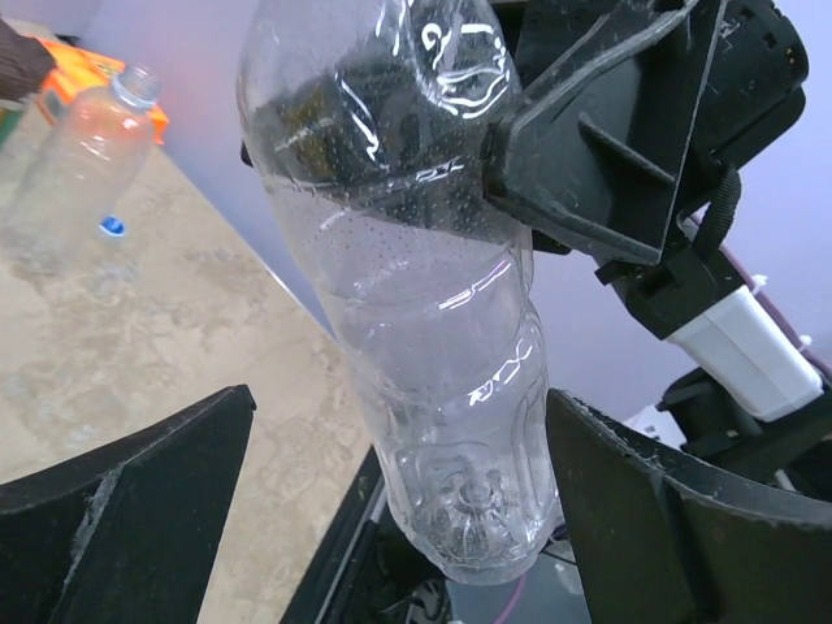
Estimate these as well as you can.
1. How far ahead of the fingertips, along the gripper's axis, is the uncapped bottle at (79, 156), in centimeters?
27.7 cm
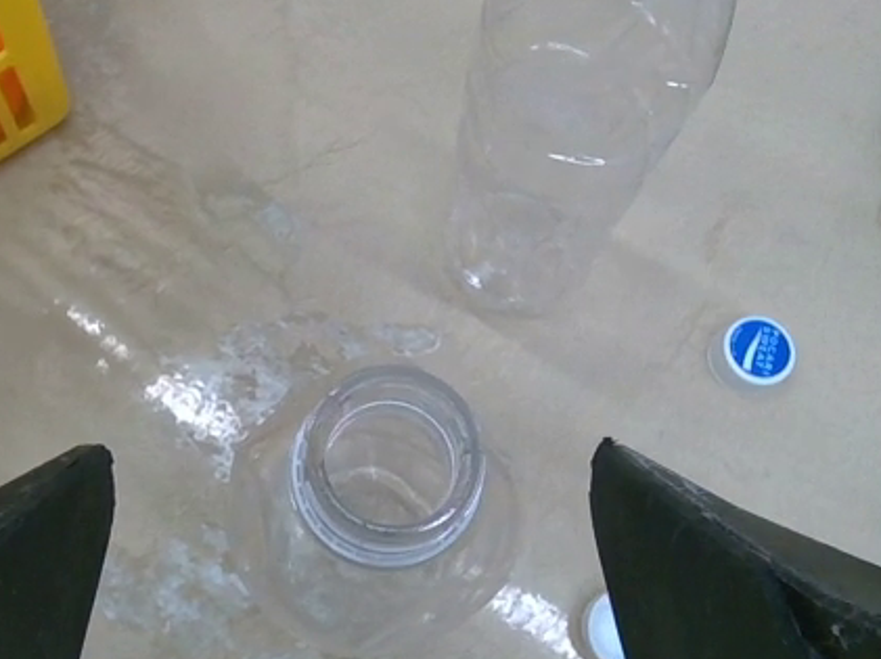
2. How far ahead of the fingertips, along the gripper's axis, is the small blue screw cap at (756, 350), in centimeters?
13.3 cm
